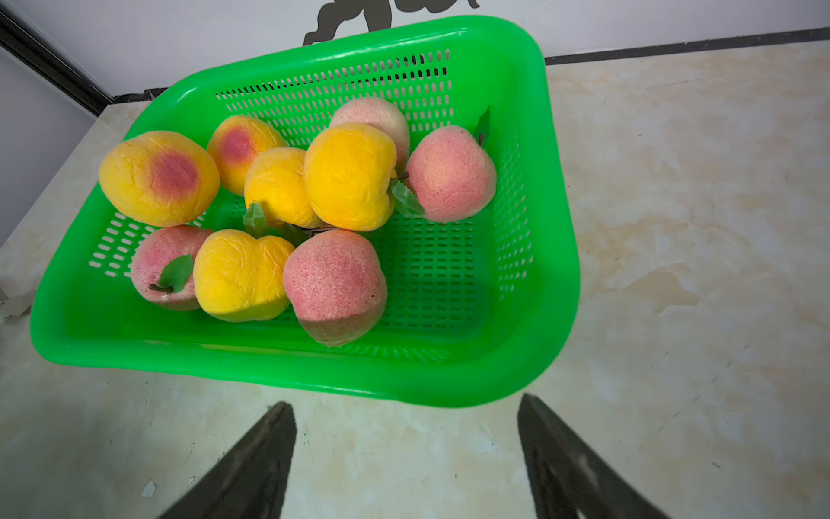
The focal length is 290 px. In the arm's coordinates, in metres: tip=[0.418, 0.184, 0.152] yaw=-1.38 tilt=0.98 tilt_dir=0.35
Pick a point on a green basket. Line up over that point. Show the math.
Green basket: at (471, 330)
Where the gripper would land: (450, 421)
Offset right in the image: about 0.022 m
Offset up in the image: about 0.059 m
Image right, in the arm's axes = (cos(yaw), sin(yaw)) = (cos(-1.38), sin(-1.38)) = (0.190, -0.982)
Image up, in the arm's axes = (-sin(yaw), cos(yaw)) = (0.982, 0.190)
Move = offset right * image right + offset up * image up = 0.022 * (0.190, -0.982) + 0.059 * (0.982, 0.190) = (0.062, -0.010) m
New position = tip + move = (0.418, 0.184) + (0.062, -0.010) = (0.480, 0.174) m
Length of the move = sqrt(0.062^2 + (-0.010)^2) = 0.063 m
Lined up before moving (within 0.02 m)? 0.063 >= 0.02, so no
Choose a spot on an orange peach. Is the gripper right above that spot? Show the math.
Orange peach: at (157, 174)
Where the gripper would land: (450, 421)
Offset right in the image: about -0.203 m
Offset up in the image: about 0.153 m
Image right, in the arm's axes = (cos(yaw), sin(yaw)) = (cos(-1.38), sin(-1.38)) = (0.190, -0.982)
Image up, in the arm's axes = (-sin(yaw), cos(yaw)) = (0.982, 0.190)
Move = offset right * image right + offset up * image up = -0.203 * (0.190, -0.982) + 0.153 * (0.982, 0.190) = (0.112, 0.228) m
New position = tip + move = (0.418, 0.184) + (0.112, 0.228) = (0.530, 0.412) m
Length of the move = sqrt(0.112^2 + 0.228^2) = 0.254 m
Lined up (within 0.02 m)? 0.254 >= 0.02, so no
